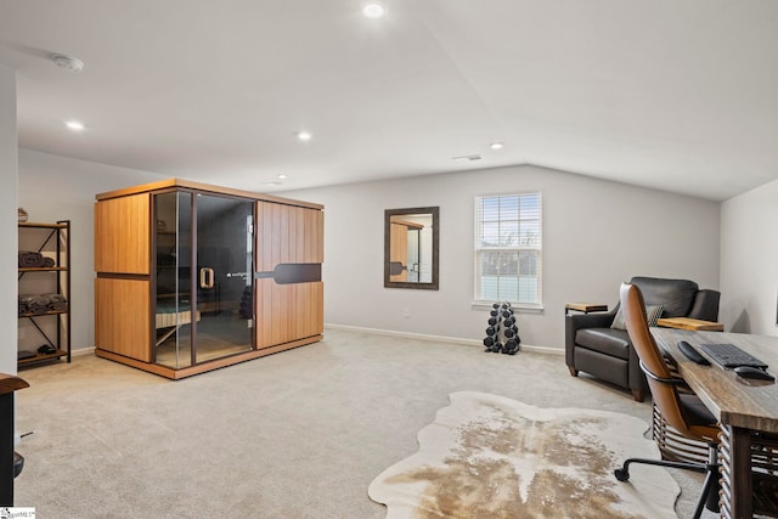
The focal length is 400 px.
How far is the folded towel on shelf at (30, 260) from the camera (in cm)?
426.0
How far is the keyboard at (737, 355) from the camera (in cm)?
188.0
